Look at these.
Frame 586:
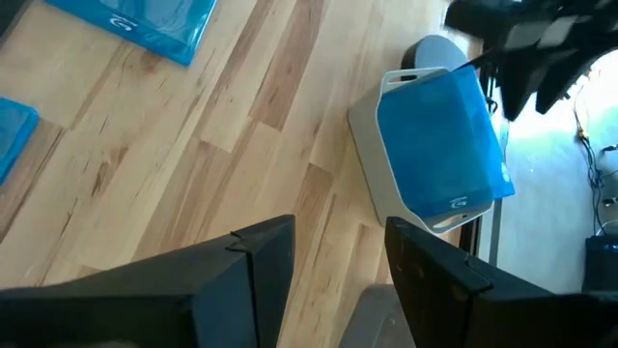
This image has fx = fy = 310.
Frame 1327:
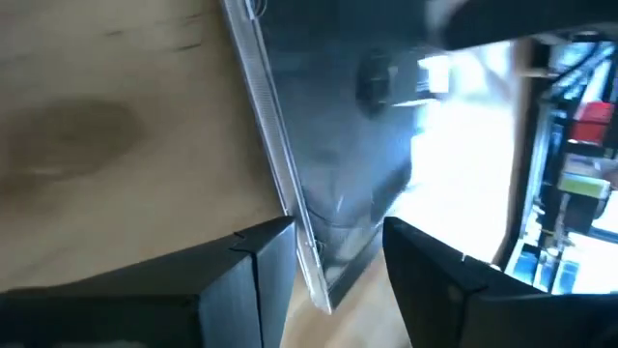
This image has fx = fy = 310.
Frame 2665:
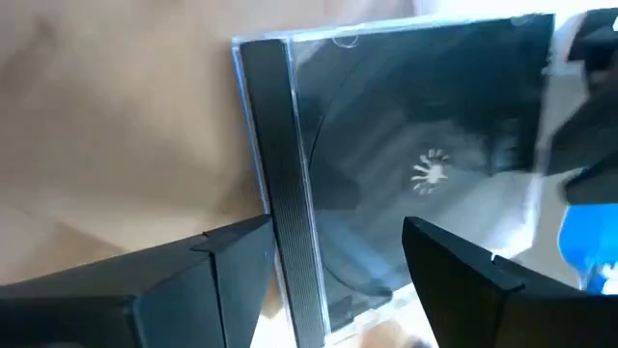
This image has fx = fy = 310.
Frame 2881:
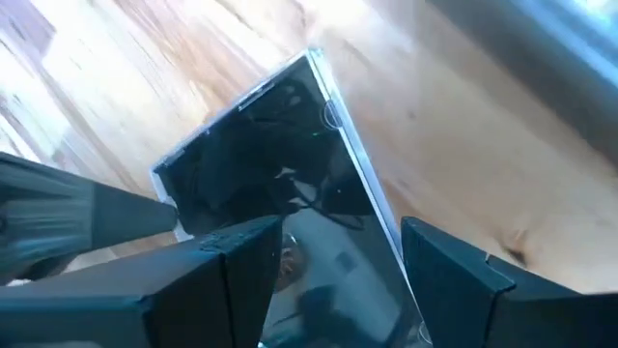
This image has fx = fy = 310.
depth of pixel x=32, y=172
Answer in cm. Approximately 11.1 cm.
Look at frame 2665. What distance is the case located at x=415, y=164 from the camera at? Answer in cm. The case located at x=415, y=164 sits about 15.0 cm away.
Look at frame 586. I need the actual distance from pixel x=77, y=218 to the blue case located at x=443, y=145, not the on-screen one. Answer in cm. Best guess: 38.2 cm.
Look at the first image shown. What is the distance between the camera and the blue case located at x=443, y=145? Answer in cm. 37.6 cm.
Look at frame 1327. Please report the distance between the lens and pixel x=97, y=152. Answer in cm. The depth is 7.3 cm.
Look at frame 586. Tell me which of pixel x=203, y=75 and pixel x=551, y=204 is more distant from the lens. Pixel x=551, y=204 is farther.
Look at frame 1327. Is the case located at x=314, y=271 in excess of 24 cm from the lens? no
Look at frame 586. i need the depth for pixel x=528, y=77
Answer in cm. Around 23.7 cm.
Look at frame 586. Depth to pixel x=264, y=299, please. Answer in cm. 6.7 cm from the camera.
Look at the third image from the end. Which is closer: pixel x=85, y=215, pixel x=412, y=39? It's pixel x=85, y=215.
